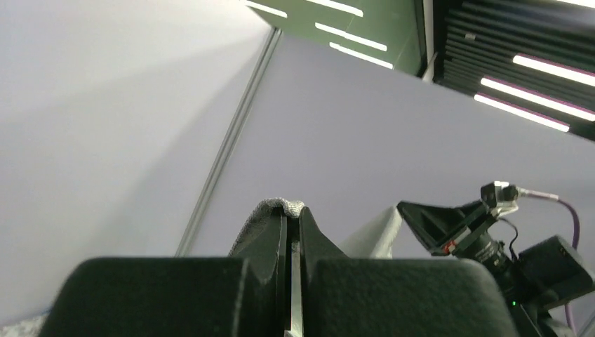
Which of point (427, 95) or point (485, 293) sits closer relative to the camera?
point (485, 293)

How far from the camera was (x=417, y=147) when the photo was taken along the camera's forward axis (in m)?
0.818

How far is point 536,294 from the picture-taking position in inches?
15.22

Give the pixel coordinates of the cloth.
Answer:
[284, 205]

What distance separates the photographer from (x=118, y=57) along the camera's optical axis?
611 mm

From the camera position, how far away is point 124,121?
68.9cm

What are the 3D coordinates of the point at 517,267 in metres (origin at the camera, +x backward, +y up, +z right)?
(-0.405, -0.129, 0.296)

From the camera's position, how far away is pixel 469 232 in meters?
0.418

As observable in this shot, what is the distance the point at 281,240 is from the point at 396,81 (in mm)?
850

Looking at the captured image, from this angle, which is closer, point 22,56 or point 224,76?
point 22,56

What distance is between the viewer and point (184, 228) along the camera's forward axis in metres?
1.070

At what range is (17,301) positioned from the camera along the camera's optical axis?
690 mm

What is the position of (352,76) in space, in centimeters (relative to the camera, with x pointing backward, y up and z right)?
(-89.3, 28.3, 15.9)

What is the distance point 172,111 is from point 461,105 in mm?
760

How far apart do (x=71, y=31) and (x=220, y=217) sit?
0.674 metres

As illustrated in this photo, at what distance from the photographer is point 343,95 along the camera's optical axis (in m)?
0.898

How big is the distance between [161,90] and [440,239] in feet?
2.240

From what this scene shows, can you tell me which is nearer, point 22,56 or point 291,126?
point 22,56
